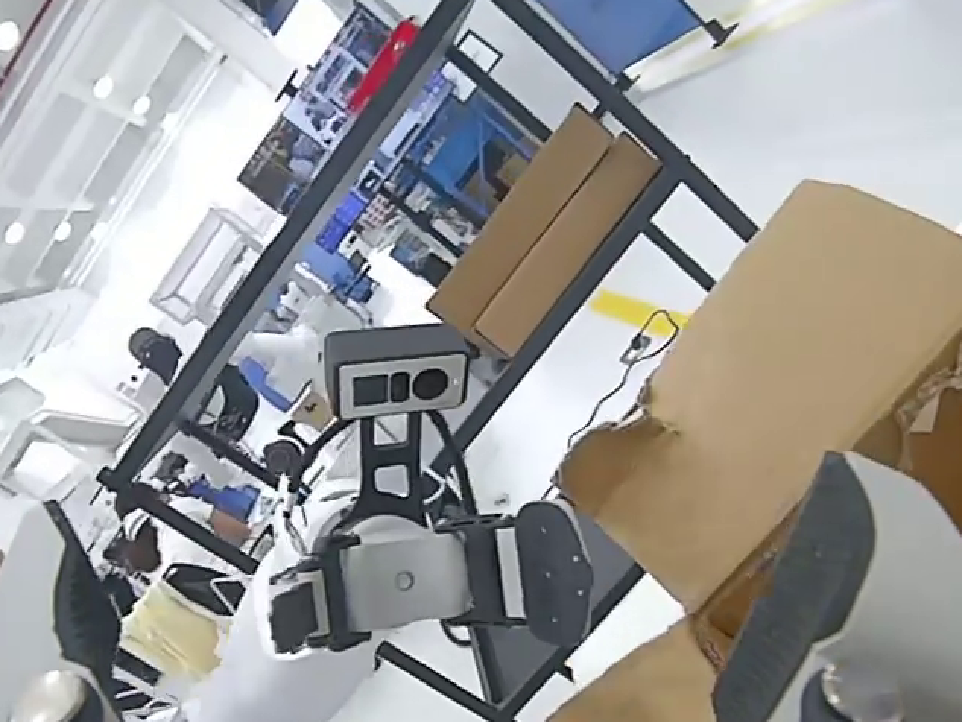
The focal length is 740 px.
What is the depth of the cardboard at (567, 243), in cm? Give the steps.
Real size ≈ 31.1 cm
Opposite edges: (489, 345), (641, 148)
Apparent size = sqrt((641 - 489)^2 + (345 - 148)^2) = 249 px
Distance from the camera = focal length * real size / apparent size = 740 * 31.1 / 249 = 92.4 cm
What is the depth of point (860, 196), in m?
0.399
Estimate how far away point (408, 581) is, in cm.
32.8
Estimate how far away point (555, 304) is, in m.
0.914
